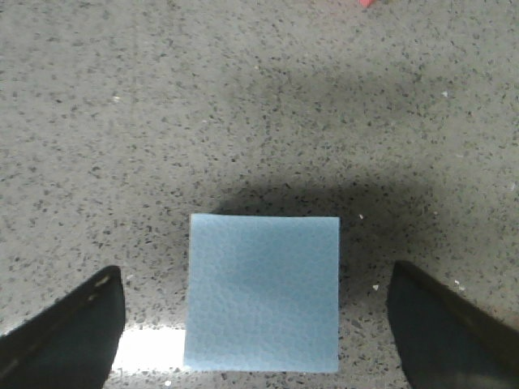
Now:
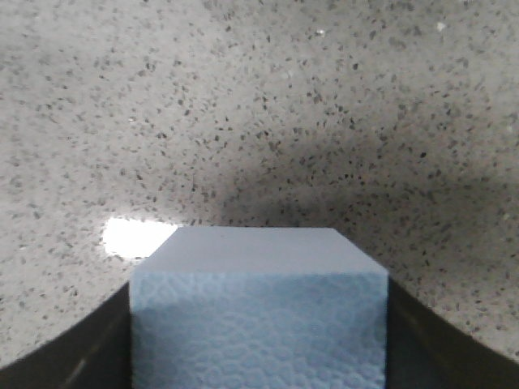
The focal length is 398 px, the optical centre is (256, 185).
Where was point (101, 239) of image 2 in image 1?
out of view
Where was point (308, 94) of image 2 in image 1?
out of view
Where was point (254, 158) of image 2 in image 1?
out of view
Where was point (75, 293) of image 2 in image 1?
out of view
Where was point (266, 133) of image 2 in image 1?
out of view
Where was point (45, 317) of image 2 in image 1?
out of view
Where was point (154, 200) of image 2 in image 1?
out of view
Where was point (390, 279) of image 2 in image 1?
on the gripper
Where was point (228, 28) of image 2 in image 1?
out of view
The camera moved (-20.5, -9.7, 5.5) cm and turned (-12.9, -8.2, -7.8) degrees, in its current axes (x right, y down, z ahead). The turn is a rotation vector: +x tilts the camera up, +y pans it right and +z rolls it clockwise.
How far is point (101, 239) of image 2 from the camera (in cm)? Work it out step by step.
Match in image 1: out of view, so can't triangulate
Depth by eye ≈ 18.1 cm
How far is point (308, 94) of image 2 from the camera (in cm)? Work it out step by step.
Match in image 1: out of view, so can't triangulate
Depth by eye ≈ 16.7 cm
